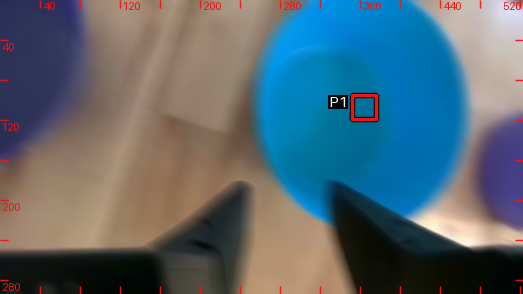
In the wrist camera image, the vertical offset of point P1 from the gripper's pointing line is 2.0 cm up.
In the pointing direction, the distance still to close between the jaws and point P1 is 7.6 cm.
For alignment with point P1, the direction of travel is right.
